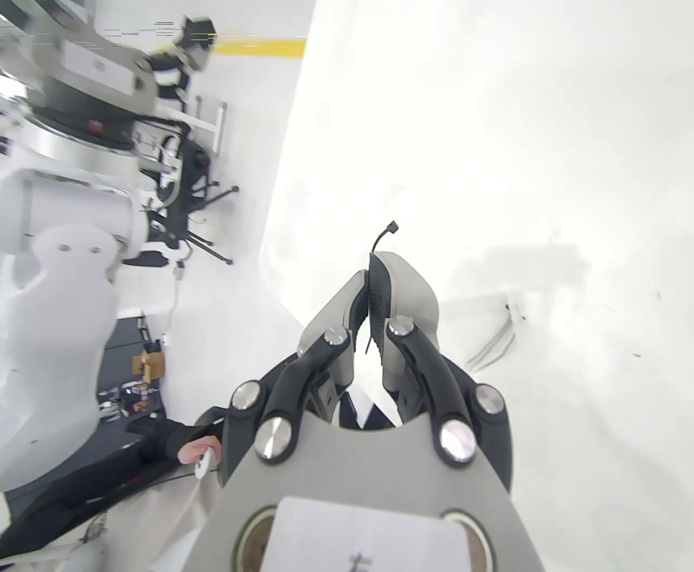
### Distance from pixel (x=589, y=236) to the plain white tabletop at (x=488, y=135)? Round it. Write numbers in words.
Thirteen centimetres.

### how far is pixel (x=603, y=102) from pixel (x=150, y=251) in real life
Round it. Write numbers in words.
Two hundred sixty-five centimetres.

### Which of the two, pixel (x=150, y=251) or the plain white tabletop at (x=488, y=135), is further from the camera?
Pixel (x=150, y=251).

